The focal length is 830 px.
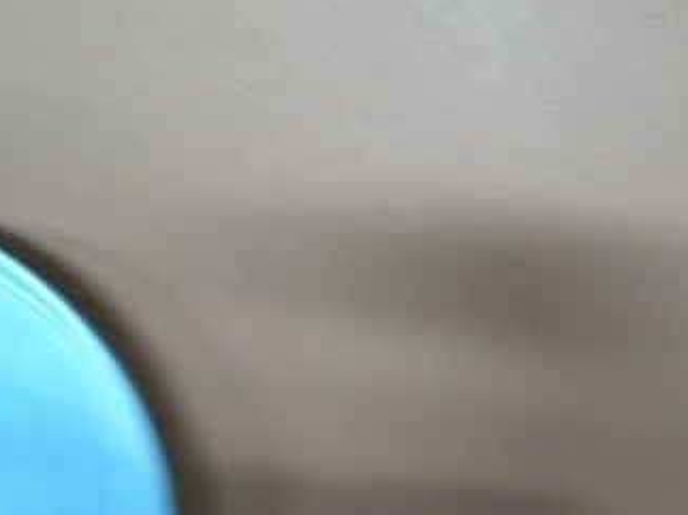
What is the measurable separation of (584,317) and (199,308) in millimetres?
122

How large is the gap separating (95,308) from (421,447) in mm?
116

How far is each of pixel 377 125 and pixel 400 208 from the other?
0.026 metres

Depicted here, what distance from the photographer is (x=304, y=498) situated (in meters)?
0.274

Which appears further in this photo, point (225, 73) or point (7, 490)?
point (7, 490)

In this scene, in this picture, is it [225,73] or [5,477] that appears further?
[5,477]

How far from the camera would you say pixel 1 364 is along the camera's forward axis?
0.277 meters

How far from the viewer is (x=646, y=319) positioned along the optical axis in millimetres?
247

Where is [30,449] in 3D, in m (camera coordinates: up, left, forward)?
(-0.065, 0.105, 0.280)

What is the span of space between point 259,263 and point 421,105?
7.0 cm

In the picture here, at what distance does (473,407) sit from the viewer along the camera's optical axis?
26.0cm

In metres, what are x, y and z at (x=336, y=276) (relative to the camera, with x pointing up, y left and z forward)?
(-0.006, 0.002, 0.261)

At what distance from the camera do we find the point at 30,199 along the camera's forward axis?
27.4 cm

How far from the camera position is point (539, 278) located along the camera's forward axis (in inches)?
9.87

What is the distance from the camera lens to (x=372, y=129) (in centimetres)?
25.3

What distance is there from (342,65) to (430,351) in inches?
3.57

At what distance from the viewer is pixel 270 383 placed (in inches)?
10.62

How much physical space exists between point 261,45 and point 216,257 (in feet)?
0.215

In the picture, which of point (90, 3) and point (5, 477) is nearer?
point (90, 3)

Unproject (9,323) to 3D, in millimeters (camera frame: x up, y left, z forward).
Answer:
(-22, 108, 272)

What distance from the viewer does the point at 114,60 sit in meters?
0.263
